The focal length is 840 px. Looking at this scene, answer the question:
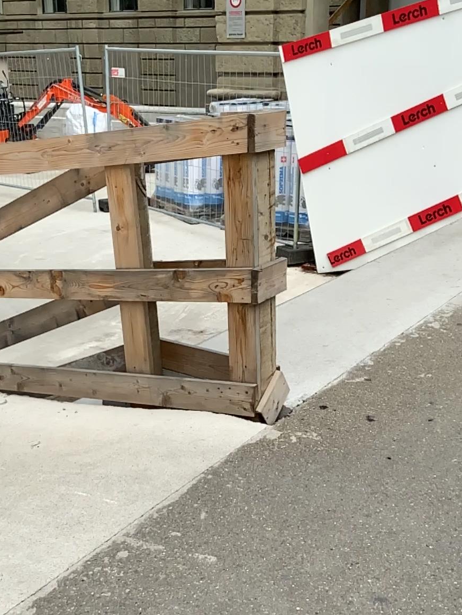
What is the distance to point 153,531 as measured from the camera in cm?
244

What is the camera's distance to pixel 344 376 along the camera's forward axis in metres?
3.53

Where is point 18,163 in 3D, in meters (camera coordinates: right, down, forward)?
(-0.86, -0.58, 3.47)

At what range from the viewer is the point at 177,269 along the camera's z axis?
10.4 feet

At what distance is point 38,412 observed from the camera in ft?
11.5

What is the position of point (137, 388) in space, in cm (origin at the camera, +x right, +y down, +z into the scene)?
(-38, 33, 339)

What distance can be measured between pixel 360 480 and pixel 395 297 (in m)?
2.01

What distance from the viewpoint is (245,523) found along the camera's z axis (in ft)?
8.14

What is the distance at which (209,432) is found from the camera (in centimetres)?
308

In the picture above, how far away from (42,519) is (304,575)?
0.83 meters

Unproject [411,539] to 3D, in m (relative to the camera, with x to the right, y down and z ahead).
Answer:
(0.53, 0.68, 2.42)

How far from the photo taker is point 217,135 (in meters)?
2.94

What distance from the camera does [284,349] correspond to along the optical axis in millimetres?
3821

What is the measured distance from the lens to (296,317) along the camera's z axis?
4.27 metres
